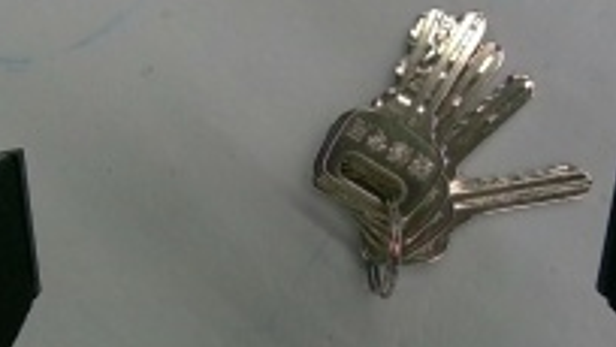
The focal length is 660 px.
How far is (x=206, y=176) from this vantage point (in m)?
0.153

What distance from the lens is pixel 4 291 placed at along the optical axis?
84 mm

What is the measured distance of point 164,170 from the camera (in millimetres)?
154

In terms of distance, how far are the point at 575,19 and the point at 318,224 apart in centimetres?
7.6

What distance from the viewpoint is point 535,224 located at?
150mm

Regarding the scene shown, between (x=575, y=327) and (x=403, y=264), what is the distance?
0.125 ft

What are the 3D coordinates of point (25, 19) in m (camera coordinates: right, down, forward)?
(-0.072, -0.039, 0.160)

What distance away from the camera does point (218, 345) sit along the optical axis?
0.148m

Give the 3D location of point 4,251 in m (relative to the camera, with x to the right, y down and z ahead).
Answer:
(-0.040, 0.010, 0.084)

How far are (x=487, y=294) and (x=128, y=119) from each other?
0.301ft

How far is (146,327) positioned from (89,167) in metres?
0.040

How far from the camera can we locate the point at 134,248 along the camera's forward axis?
0.151 m

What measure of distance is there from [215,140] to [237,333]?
45mm

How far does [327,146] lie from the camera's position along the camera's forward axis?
15.0 centimetres

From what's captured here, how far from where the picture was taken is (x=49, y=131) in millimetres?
156

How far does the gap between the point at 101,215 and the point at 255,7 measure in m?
0.063

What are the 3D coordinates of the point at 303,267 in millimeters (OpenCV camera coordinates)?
(-1, 21, 150)

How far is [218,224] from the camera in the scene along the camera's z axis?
0.498ft
